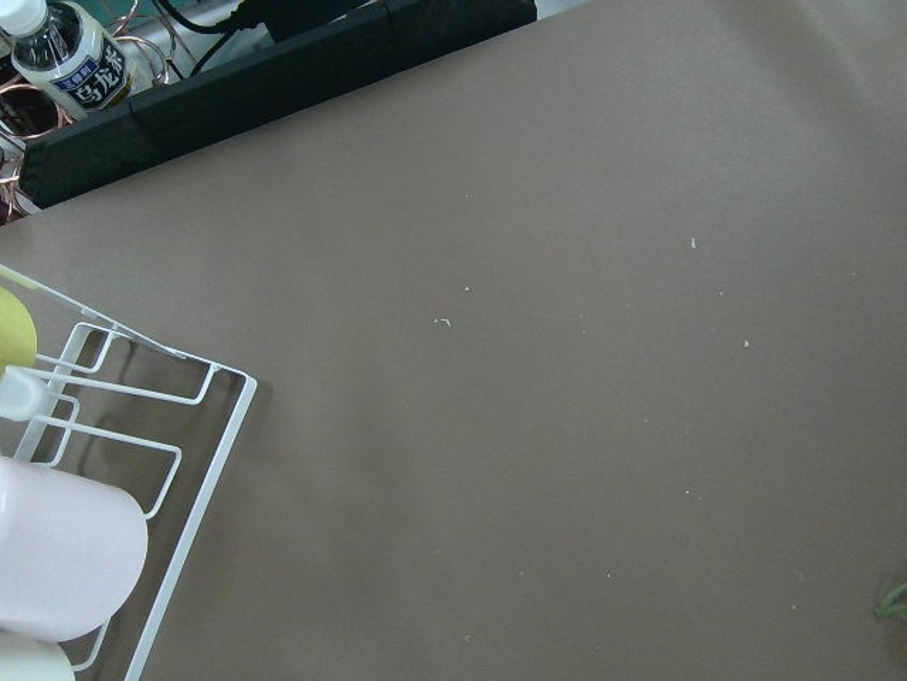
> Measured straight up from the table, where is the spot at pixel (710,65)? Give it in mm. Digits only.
0
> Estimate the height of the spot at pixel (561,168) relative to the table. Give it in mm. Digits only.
0
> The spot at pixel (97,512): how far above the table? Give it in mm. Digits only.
104
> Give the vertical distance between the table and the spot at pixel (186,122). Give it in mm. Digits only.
26
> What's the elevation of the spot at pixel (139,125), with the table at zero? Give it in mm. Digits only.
36
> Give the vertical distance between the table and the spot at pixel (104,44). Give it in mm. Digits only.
64
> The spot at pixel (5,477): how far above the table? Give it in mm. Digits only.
149
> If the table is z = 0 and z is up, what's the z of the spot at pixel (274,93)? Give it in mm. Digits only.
21
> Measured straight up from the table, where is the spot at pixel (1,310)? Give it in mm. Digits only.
95
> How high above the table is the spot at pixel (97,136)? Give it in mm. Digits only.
40
